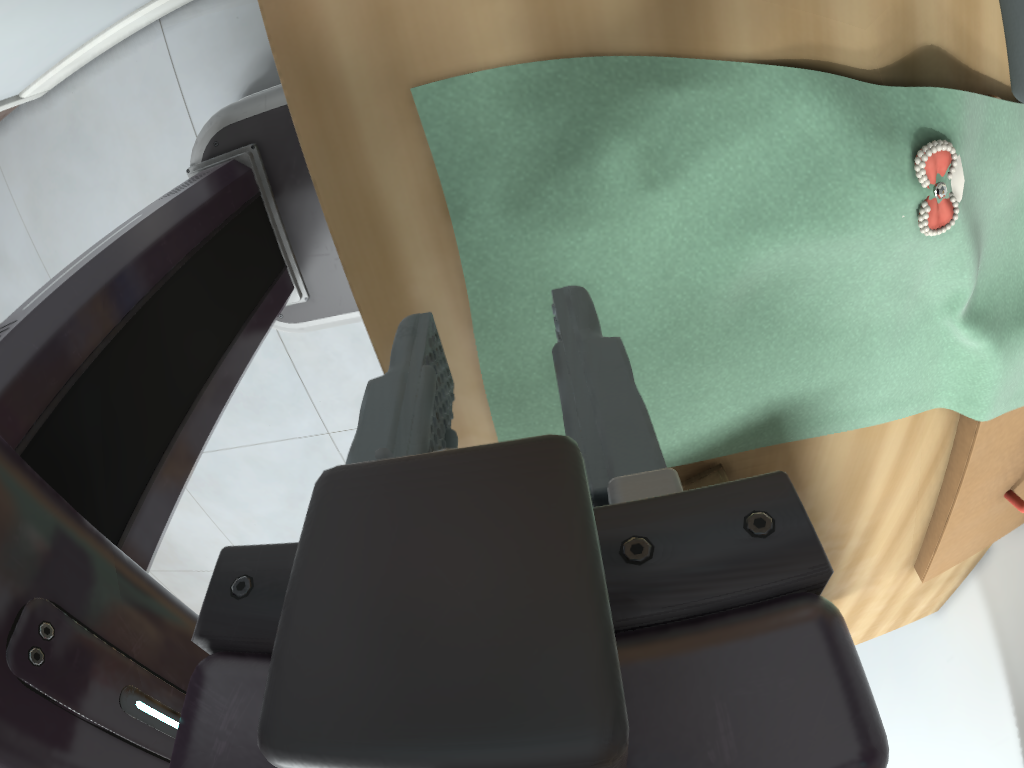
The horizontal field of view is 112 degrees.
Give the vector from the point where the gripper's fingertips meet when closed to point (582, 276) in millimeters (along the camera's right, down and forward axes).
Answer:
(32, -30, 52)

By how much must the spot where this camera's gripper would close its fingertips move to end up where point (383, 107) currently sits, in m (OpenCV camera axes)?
(-0.042, -0.085, 0.007)

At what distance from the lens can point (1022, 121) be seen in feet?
0.471

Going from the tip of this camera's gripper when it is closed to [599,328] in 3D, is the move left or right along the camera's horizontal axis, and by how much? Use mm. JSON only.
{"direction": "right", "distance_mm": 26}

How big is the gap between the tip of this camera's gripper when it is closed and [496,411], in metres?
0.097

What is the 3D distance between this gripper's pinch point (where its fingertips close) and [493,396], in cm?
8.9

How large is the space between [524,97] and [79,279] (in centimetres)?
41.3

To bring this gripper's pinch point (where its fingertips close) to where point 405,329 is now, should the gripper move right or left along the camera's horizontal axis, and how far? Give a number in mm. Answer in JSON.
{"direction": "left", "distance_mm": 26}

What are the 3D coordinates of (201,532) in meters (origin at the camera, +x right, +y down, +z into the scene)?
(-1.094, 0.523, 1.573)

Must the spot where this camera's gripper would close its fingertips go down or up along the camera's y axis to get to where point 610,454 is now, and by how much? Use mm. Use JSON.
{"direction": "down", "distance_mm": 27}

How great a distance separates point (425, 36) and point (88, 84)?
1.129m

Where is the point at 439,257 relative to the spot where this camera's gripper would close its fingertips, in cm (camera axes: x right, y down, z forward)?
(-2.5, -3.7, 4.5)

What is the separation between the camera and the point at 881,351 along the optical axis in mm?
239

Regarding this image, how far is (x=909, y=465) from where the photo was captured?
1.000 feet

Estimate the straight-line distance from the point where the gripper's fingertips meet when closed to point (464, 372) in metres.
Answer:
0.082

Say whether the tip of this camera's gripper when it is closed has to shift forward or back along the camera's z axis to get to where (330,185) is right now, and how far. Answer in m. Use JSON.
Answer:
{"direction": "forward", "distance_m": 0.023}

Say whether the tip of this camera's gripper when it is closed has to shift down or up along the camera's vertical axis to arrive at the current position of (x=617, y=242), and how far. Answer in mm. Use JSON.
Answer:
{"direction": "up", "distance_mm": 43}

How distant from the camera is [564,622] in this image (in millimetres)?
39

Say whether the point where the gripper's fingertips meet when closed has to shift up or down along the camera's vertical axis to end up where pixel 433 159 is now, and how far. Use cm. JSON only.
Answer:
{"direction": "up", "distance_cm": 6.8}

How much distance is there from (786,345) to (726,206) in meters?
0.085
